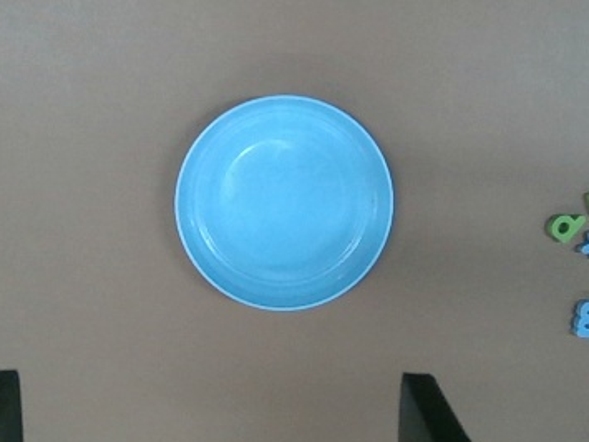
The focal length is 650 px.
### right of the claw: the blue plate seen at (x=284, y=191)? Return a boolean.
True

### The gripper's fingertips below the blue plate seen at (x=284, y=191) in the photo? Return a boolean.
True

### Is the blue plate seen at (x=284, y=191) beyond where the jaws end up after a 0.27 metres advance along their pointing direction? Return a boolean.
True

